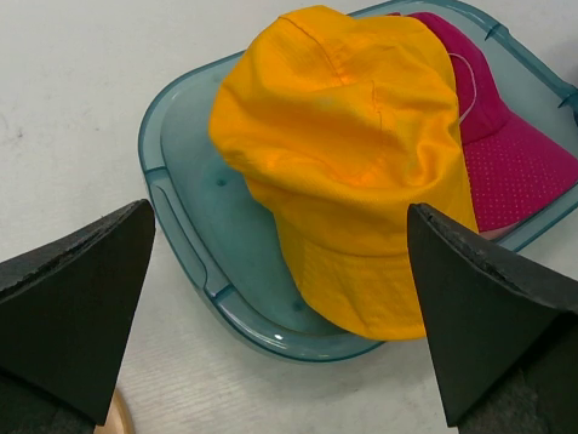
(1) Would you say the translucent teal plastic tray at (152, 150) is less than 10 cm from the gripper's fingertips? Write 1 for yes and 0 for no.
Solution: 0
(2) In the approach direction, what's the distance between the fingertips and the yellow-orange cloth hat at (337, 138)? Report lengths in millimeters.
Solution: I'd say 112 mm.
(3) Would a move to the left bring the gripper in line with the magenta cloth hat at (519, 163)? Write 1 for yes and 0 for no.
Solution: 0
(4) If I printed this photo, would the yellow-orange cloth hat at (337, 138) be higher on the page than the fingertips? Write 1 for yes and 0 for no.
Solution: 1.
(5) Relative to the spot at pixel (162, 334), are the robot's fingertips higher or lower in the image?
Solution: The robot's fingertips are higher in the image.
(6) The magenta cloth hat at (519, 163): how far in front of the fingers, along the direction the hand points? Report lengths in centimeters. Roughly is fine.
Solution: 15 cm.
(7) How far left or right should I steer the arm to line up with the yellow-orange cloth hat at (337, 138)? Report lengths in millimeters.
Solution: It comes to 27 mm right.
